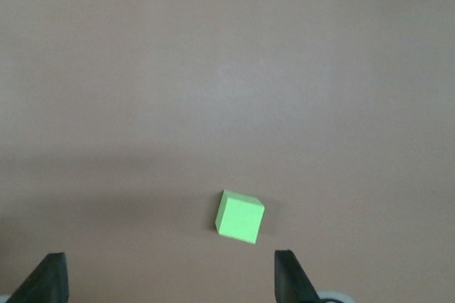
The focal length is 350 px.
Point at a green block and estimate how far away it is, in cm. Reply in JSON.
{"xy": [238, 217], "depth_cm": 54.8}
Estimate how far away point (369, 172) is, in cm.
61.6
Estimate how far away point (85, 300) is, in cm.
60.4
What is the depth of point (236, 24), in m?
0.60
